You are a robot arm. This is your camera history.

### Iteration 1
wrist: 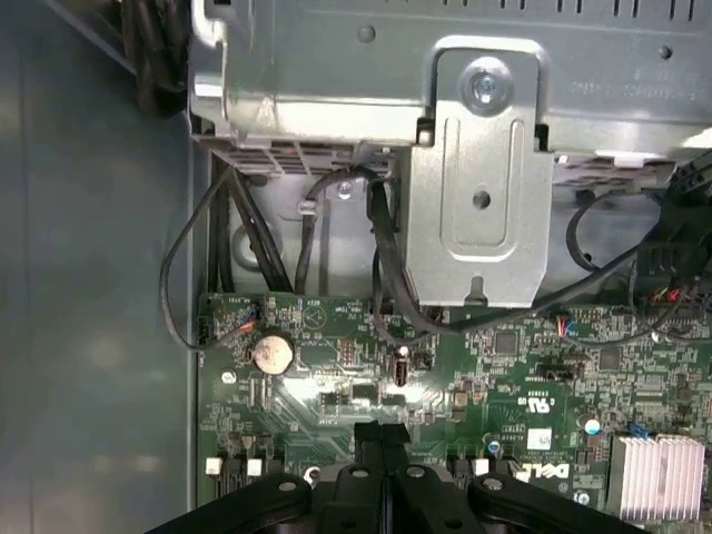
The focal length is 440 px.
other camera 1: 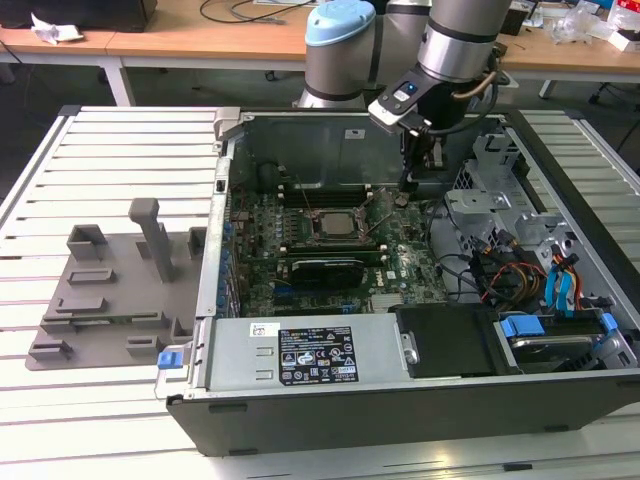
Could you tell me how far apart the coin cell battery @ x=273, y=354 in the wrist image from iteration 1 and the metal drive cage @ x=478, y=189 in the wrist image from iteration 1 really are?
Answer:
0.135 m
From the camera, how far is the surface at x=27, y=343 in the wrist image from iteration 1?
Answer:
0.103 m

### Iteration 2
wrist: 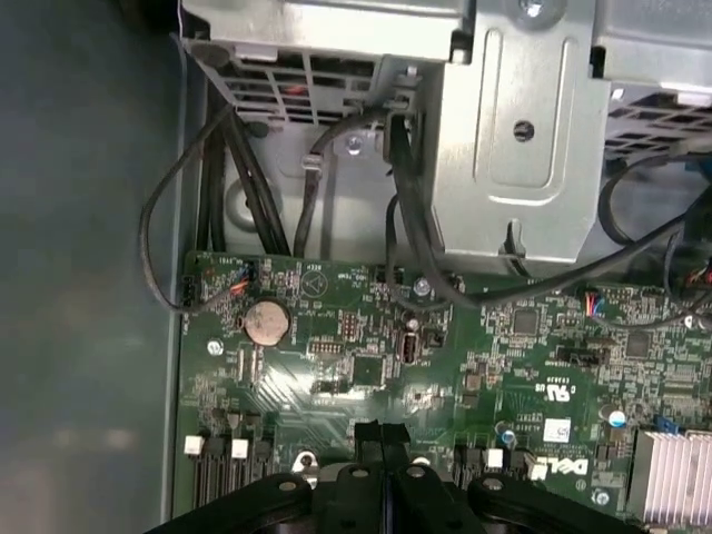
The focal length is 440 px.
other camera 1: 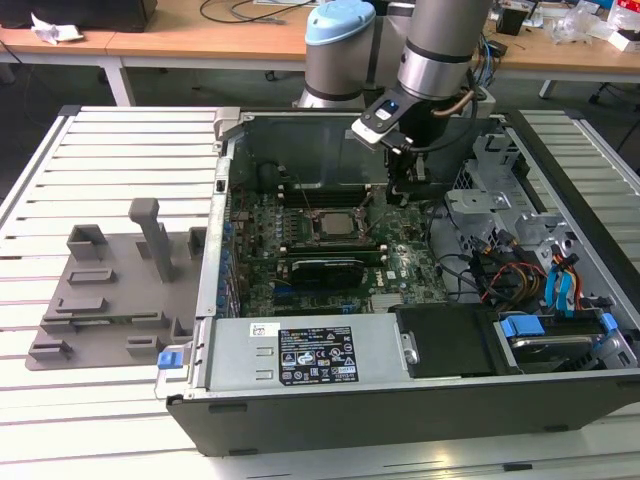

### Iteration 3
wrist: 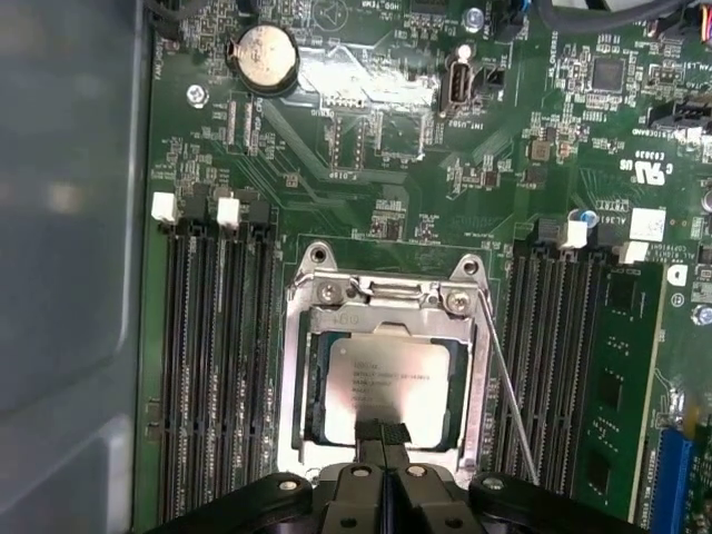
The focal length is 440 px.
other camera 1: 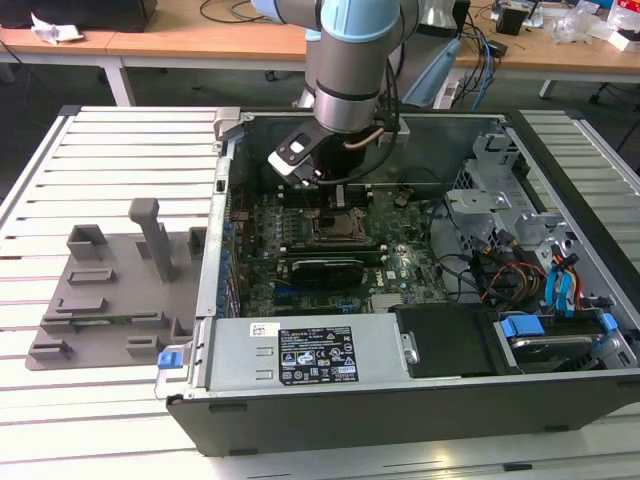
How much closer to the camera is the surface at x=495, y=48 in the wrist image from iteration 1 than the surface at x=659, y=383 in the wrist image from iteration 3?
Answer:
0.028 m
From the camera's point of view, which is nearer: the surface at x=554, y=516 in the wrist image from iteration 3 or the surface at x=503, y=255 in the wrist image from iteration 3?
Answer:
The surface at x=554, y=516 in the wrist image from iteration 3
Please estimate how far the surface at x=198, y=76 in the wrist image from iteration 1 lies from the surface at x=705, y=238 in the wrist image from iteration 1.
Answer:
0.175 m
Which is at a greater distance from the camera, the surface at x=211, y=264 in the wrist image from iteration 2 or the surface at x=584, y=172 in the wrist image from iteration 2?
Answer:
The surface at x=211, y=264 in the wrist image from iteration 2
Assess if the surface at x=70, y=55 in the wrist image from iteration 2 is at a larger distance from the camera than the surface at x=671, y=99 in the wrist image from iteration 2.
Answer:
No
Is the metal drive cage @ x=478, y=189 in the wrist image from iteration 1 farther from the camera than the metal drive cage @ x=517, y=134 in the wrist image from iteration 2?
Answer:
Yes
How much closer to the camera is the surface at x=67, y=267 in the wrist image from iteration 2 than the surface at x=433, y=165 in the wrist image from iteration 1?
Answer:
0.026 m
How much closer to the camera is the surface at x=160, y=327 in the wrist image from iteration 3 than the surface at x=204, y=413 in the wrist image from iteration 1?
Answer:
0.074 m
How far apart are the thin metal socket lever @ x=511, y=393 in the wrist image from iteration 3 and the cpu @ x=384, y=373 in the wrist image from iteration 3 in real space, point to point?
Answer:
0.051 m
